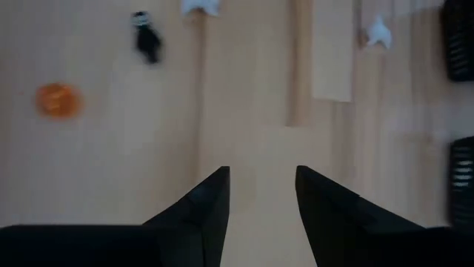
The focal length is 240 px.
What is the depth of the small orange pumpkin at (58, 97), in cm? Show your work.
Real span ≈ 2.2 cm
Opposite edges: (58, 83), (58, 117)
Apparent span = 117 - 83 = 34 px
Depth = focal length · real span / apparent span = 240 · 2.2 / 34 = 15.5 cm
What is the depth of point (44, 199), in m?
0.152
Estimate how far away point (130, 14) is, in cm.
17.3
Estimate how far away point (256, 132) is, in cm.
19.2
